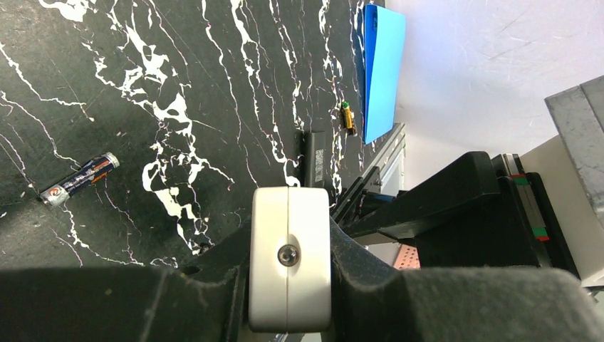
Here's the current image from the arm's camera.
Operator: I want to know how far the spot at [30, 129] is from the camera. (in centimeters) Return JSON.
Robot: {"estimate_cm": 15.9}
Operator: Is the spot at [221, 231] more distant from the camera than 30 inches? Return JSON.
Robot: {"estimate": false}
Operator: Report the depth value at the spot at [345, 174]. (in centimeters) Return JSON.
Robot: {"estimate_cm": 50.4}
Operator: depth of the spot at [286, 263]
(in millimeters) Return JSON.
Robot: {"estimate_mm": 85}
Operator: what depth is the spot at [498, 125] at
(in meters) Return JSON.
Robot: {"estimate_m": 0.629}
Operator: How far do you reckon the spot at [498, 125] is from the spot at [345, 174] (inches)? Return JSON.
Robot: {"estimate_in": 14.8}
